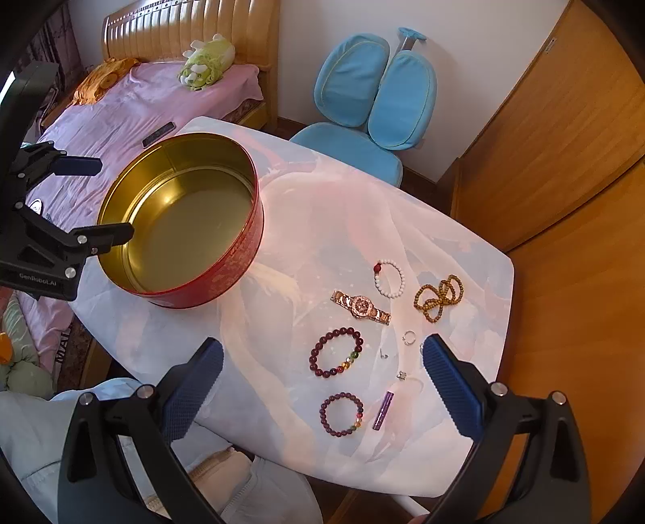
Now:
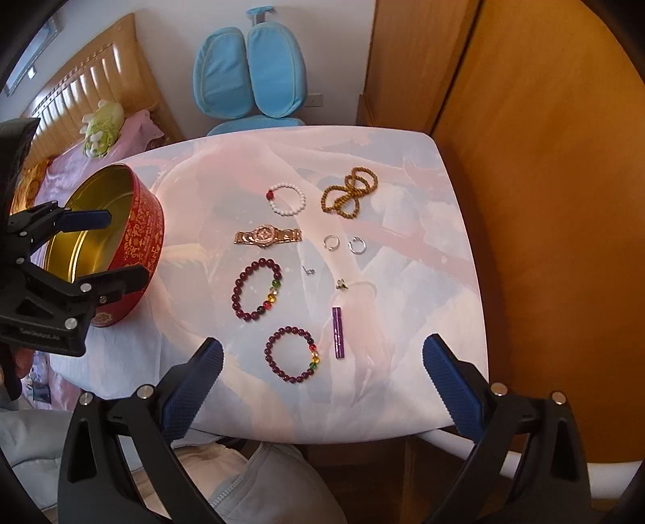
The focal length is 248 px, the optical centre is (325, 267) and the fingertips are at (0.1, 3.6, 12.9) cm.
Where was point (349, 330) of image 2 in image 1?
[391, 412]
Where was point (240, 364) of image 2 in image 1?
[295, 407]
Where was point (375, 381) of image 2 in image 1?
[389, 452]
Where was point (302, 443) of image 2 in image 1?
[316, 477]
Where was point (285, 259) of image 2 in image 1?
[369, 336]
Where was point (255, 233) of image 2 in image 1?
[354, 301]
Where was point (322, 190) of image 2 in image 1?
[420, 285]
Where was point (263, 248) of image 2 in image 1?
[354, 318]
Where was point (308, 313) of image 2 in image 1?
[367, 387]
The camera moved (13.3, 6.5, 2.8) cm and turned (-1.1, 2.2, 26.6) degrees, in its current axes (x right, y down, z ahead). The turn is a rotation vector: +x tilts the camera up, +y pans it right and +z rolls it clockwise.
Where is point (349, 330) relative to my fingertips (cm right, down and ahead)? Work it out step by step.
In image 1: (391, 412)
Lens distortion: too large to triangulate
Estimated depth ≈ 27.7 cm
Right of the camera ≈ 2.8 cm
Down from the camera ≈ 7.2 cm
From the fingertips = (right, down, depth) - fingertips = (2.8, 7.2, 27.7) - (0.1, 3.6, 12.9) = (2.7, 3.6, 14.8) cm
Is that point where the fingertips would close? no
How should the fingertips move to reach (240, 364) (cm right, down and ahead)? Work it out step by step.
In image 1: (295, 407)
Lens distortion: too large to triangulate
Estimated depth ≈ 25.9 cm
Right of the camera ≈ -9.8 cm
Down from the camera ≈ 11.3 cm
From the fingertips = (right, down, depth) - fingertips = (-9.8, 11.3, 25.9) - (0.1, 3.6, 12.9) = (-9.9, 7.7, 13.0) cm
Is that point where the fingertips would close? no
